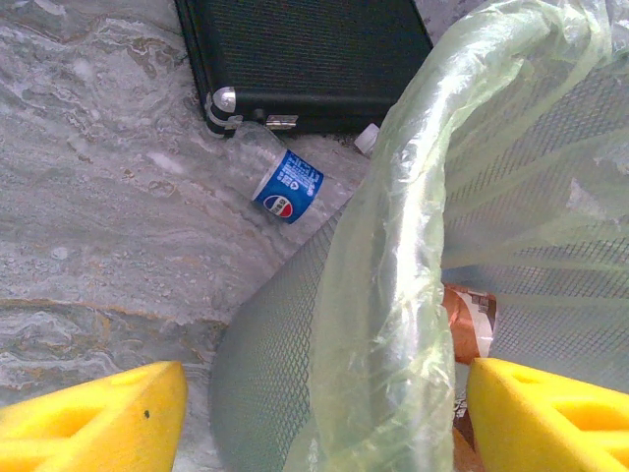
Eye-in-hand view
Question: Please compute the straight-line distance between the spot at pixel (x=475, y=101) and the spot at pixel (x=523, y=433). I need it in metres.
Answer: Approximately 0.071 metres.

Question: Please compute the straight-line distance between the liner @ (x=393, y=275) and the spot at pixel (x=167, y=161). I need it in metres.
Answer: Approximately 0.328 metres.

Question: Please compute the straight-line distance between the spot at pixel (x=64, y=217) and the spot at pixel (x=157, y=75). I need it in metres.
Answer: Approximately 0.166 metres.

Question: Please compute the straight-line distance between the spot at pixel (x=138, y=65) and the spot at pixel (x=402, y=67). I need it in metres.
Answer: Approximately 0.281 metres.

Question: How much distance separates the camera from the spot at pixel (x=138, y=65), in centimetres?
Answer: Approximately 36.6 centimetres.

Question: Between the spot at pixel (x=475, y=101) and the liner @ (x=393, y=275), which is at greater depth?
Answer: The spot at pixel (x=475, y=101).

